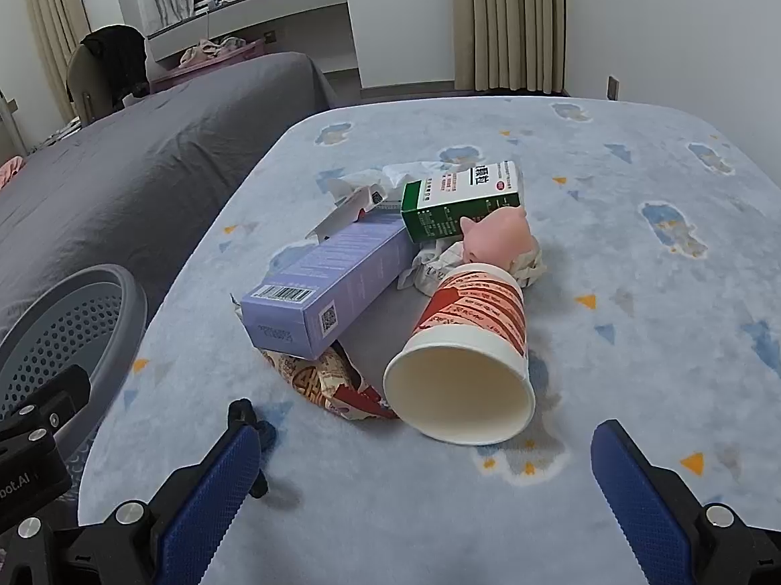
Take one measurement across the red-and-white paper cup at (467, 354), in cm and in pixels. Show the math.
Actual size ≈ 6.3 cm
Edge pixels: (418, 323), (534, 397)
Apparent size = √((534 − 418)² + (397 − 323)²) = 138 px
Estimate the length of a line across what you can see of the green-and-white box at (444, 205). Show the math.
Actual size ≈ 7.9 cm
Edge pixels: (402, 216), (521, 187)
Apparent size = √((521 − 402)² + (216 − 187)²) = 122 px
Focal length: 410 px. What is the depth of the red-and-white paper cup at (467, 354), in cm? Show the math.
Distance = focal length × actual size / apparent size = 410 × 6.3 / 138 = 18.7 cm
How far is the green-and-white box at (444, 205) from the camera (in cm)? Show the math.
Distance = focal length × actual size / apparent size = 410 × 7.9 / 122 = 26.5 cm
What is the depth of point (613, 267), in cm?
29.4
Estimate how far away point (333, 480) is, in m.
0.20
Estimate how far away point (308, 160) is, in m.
0.47
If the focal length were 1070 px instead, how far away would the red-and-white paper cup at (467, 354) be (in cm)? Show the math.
Distance = focal length × actual size / apparent size = 1070 × 6.3 / 138 = 48.8 cm
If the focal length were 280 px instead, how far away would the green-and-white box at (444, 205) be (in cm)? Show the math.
Distance = focal length × actual size / apparent size = 280 × 7.9 / 122 = 18.1 cm
